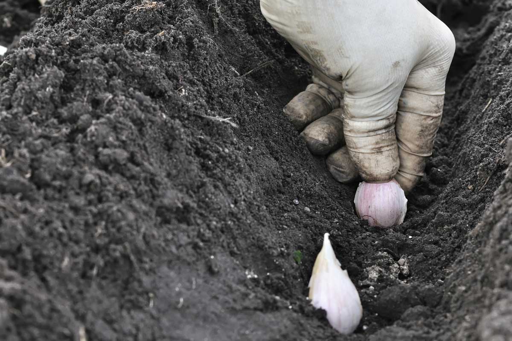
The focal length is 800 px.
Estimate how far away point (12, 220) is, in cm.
26.1
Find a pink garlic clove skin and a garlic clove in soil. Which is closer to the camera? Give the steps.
Pink garlic clove skin: pixel (381, 203), depth: about 36.3 cm
Garlic clove in soil: pixel (335, 291), depth: about 29.8 cm
Depths: 29.8 < 36.3
Closer to the camera: garlic clove in soil
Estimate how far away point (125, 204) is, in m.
0.28
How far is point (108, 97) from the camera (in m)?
0.30
